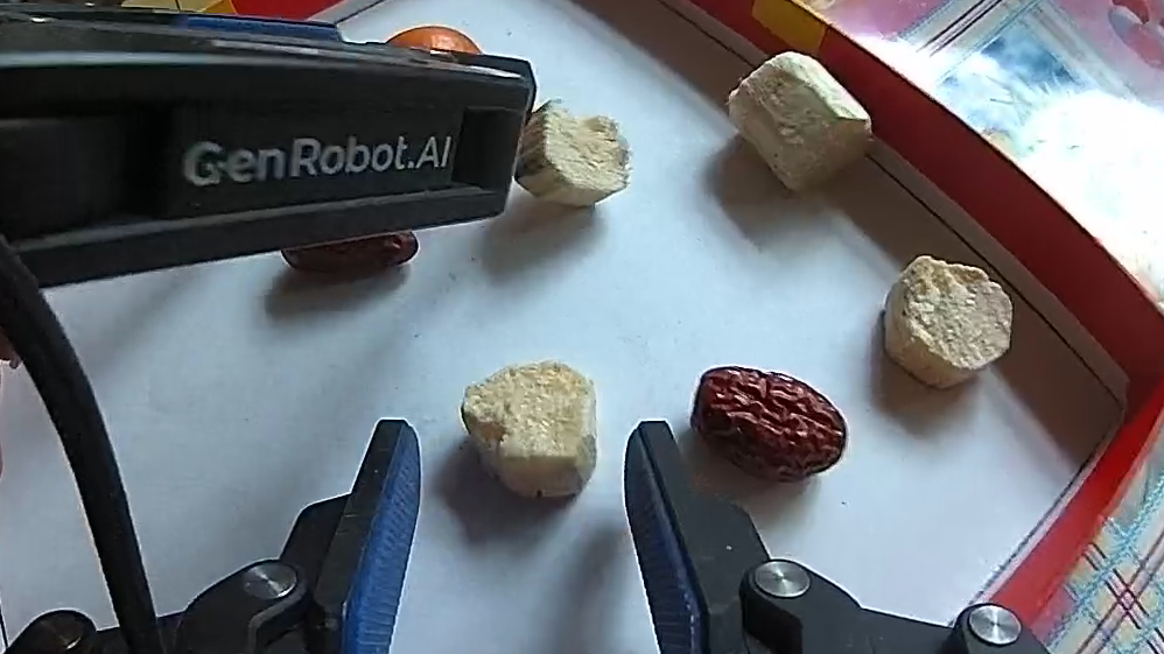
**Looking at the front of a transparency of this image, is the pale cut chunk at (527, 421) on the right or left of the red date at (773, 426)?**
left

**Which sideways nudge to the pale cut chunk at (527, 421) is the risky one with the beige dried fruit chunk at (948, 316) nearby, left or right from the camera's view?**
right

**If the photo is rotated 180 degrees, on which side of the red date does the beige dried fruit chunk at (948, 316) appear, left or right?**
left

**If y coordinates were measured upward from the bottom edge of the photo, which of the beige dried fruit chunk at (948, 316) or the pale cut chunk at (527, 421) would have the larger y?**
the beige dried fruit chunk

